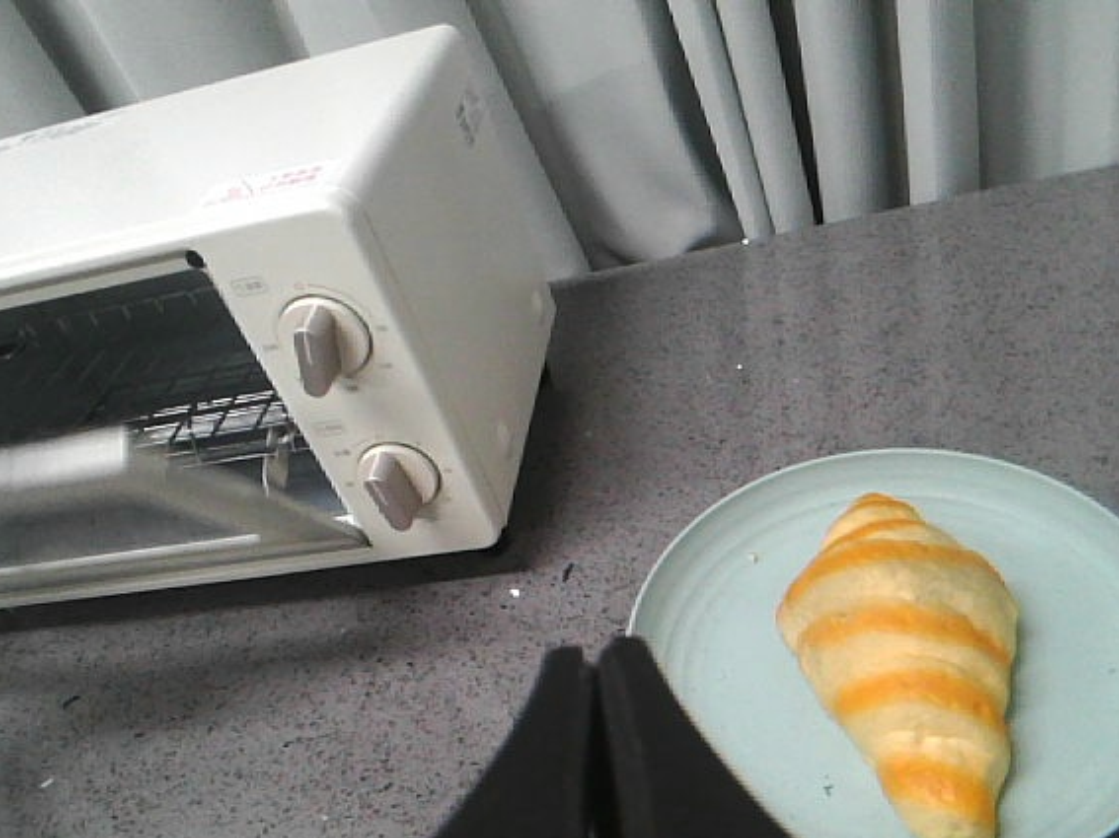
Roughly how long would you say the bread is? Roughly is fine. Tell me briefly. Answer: About 0.12 meters, I think.
